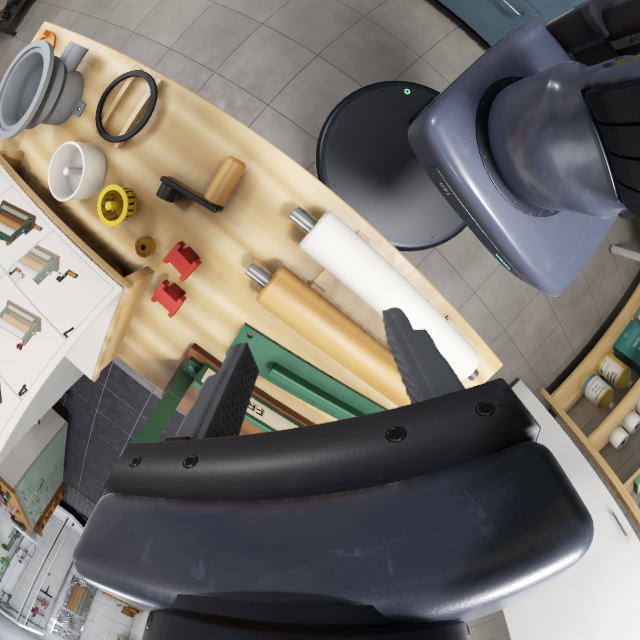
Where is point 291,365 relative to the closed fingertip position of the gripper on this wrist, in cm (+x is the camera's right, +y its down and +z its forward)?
(-4.1, 5.5, 27.3)

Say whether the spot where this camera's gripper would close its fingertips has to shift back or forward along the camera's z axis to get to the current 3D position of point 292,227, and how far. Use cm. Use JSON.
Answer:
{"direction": "forward", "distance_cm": 20.2}

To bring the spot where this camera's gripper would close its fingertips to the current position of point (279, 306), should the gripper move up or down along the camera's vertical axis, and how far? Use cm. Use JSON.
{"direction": "up", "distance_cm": 2.8}

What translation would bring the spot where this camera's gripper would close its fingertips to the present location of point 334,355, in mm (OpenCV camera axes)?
(20, 32, 209)

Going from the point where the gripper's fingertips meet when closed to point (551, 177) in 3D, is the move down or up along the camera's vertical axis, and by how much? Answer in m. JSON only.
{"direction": "up", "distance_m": 0.132}

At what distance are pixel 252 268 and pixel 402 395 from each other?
0.849ft

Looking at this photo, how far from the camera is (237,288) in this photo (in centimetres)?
39.0

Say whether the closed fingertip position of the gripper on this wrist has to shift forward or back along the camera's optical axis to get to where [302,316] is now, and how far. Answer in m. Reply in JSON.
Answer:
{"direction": "forward", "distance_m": 0.183}

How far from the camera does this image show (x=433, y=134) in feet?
0.746

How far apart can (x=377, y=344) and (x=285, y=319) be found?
124 millimetres

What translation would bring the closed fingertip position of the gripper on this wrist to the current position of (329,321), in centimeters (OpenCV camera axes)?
(1.3, -1.0, 19.1)

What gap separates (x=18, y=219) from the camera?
0.227m

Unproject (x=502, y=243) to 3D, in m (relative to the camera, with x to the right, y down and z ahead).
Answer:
(0.200, -0.084, 0.270)

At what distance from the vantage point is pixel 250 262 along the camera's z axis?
14.79 inches

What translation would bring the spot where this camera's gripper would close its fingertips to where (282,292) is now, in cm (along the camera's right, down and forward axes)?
(-4.1, -4.3, 17.3)

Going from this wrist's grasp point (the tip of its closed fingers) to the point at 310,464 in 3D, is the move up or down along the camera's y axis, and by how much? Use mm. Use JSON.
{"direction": "down", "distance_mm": 18}

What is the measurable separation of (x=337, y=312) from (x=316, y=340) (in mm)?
43

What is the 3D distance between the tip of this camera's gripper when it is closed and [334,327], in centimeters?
19.3

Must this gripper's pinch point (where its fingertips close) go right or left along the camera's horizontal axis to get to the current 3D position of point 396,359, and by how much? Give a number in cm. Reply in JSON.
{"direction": "right", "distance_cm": 3.5}

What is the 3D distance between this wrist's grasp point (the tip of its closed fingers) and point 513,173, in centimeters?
24.0
